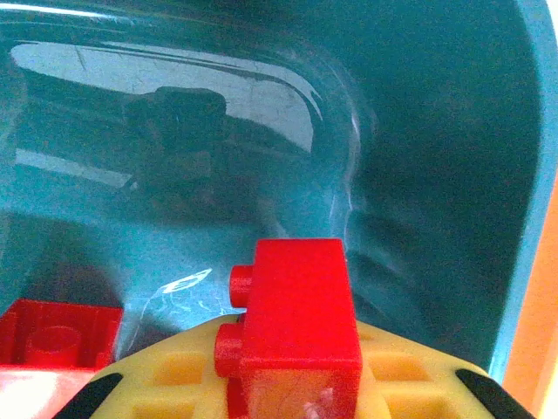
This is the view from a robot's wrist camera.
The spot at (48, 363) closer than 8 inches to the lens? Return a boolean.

True

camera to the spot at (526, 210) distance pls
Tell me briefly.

2.8 inches from the camera.

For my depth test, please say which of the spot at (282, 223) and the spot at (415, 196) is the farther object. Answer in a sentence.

The farther one is the spot at (282, 223).

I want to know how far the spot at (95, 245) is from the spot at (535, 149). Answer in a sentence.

It's about 4.7 inches.

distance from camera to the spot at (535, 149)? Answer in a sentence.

The spot at (535, 149) sits about 2.7 inches away.

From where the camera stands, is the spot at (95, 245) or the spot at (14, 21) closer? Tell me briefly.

Closer: the spot at (14, 21)

